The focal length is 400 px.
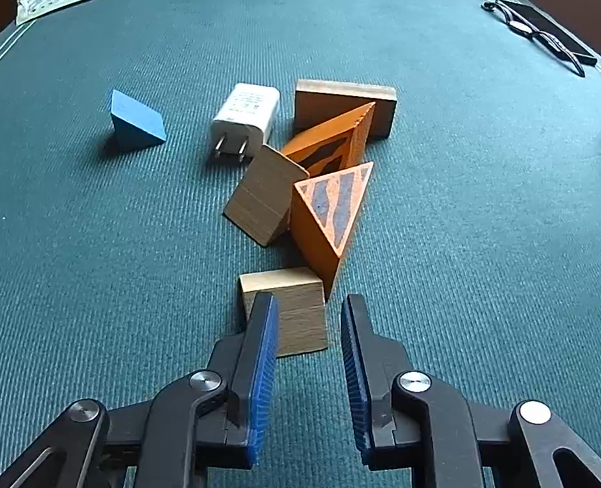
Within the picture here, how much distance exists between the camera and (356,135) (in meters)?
0.180

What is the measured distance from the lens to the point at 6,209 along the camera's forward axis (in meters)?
0.179

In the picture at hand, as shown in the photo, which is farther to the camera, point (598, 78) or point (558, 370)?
point (598, 78)

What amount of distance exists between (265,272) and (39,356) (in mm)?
104

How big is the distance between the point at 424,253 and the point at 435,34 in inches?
11.07

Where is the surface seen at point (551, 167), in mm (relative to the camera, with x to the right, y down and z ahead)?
(171, -48, 230)

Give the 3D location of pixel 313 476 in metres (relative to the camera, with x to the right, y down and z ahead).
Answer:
(0.004, 0.081, 0.122)

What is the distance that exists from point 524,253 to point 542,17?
469 mm

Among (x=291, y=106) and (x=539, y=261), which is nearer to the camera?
(x=539, y=261)

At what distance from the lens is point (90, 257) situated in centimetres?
16.8

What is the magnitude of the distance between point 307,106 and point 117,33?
233 millimetres

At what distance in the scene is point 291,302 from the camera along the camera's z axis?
0.149m

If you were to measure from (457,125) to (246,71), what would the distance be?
0.513ft

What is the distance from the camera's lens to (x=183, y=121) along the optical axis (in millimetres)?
232

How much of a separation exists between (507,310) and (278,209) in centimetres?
11.5

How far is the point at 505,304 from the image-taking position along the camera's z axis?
16.7 centimetres

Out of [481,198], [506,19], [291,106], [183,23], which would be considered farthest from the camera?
[506,19]

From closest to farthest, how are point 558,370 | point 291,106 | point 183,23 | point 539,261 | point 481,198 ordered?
point 558,370
point 539,261
point 481,198
point 291,106
point 183,23

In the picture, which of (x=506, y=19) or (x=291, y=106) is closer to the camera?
(x=291, y=106)

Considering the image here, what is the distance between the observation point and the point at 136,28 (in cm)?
31.7

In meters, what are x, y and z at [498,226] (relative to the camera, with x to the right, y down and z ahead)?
(0.106, -0.007, 0.195)

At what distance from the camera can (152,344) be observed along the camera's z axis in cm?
14.7

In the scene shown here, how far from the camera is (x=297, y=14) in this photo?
0.349 m
